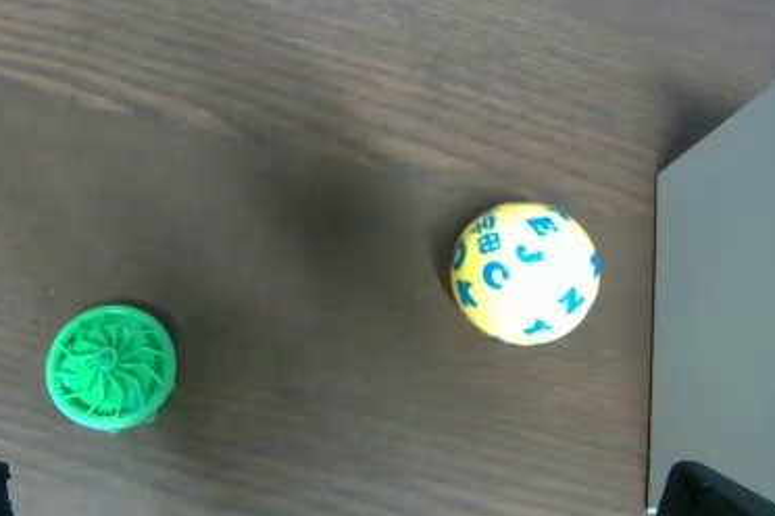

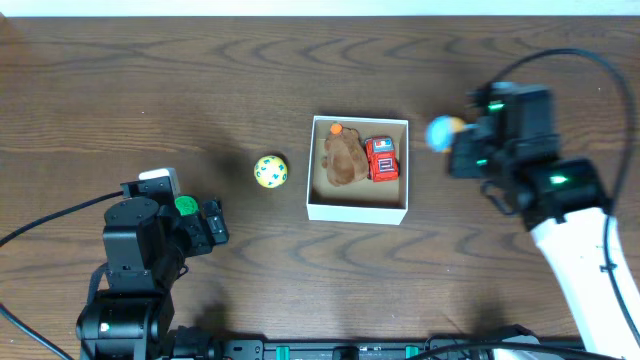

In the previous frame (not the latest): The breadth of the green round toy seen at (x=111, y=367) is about 0.052 metres.
